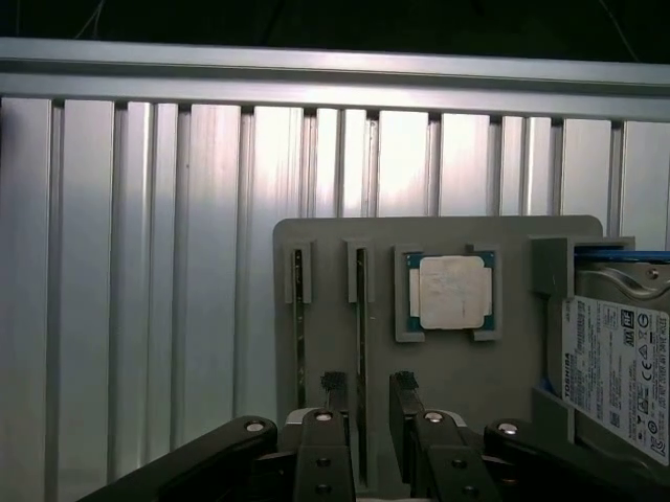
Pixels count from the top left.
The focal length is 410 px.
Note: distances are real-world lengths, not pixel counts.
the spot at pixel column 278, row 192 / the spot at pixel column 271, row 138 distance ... 1.4 inches
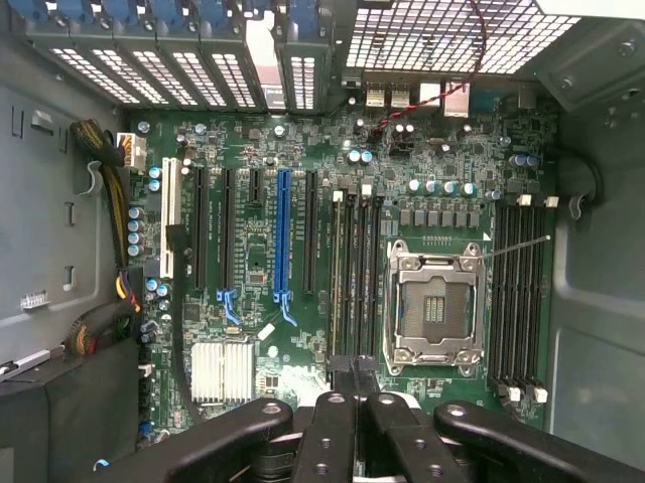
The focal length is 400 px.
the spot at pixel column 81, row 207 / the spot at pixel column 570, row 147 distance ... 13.4 inches
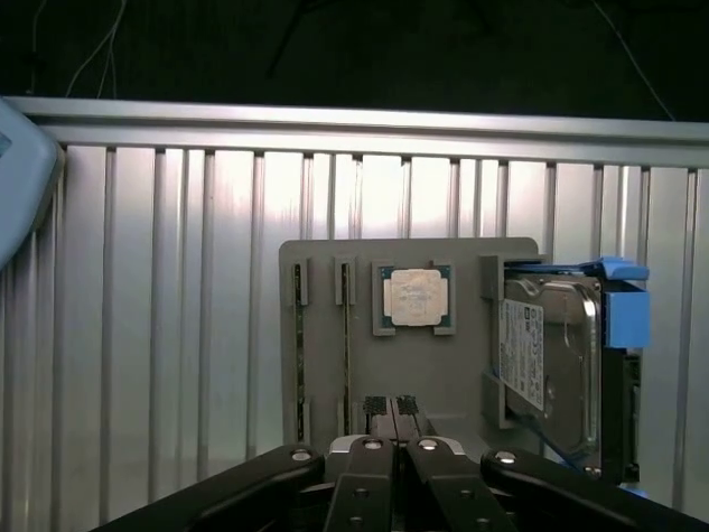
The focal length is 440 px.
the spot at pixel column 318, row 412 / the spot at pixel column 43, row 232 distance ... 10.4 inches
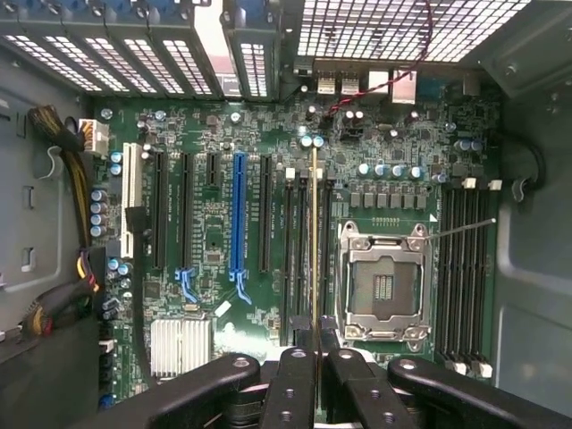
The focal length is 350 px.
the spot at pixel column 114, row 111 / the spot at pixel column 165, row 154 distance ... 2.1 inches
